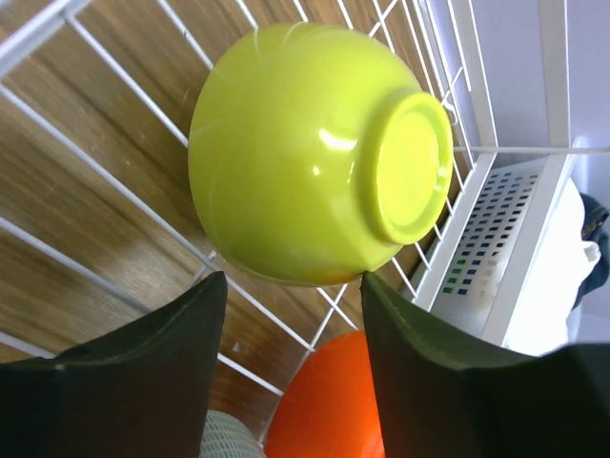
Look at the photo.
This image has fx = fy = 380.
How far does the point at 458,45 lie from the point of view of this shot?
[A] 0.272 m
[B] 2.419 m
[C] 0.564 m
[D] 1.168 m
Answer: [A] 0.272 m
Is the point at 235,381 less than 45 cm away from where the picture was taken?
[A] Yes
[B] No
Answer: [A] Yes
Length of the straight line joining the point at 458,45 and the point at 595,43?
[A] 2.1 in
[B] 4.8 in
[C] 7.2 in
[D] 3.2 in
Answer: [B] 4.8 in
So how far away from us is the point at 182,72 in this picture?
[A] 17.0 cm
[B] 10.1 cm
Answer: [A] 17.0 cm
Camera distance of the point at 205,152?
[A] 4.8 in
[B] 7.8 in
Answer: [A] 4.8 in
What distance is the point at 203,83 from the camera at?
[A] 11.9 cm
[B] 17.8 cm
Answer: [B] 17.8 cm
